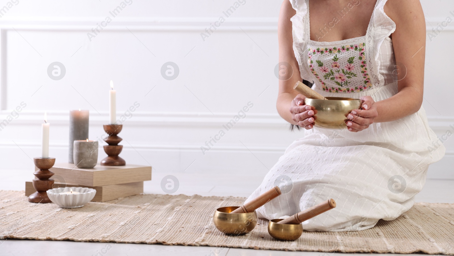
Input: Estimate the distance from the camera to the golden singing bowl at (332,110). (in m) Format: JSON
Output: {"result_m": 1.65}
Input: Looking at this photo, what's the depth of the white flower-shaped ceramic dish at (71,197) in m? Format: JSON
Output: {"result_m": 1.95}
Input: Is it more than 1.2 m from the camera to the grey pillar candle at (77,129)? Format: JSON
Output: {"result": true}
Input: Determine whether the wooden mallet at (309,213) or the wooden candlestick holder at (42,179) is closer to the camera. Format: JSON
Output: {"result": "wooden mallet"}
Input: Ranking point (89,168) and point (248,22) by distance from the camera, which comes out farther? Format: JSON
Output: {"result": "point (248,22)"}
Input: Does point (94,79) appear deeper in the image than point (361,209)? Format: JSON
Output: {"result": true}
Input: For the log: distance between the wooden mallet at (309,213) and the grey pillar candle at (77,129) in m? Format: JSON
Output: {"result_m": 1.00}
